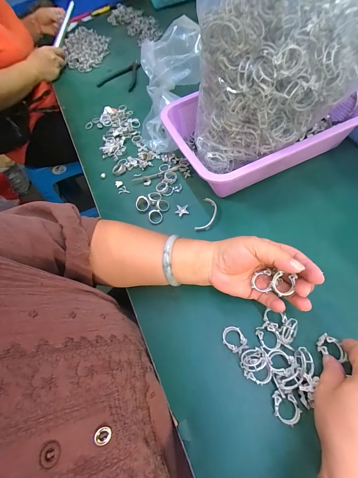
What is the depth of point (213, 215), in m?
0.378
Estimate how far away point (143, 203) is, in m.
0.402
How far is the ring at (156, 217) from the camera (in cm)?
39.3
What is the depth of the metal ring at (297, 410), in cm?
23.9
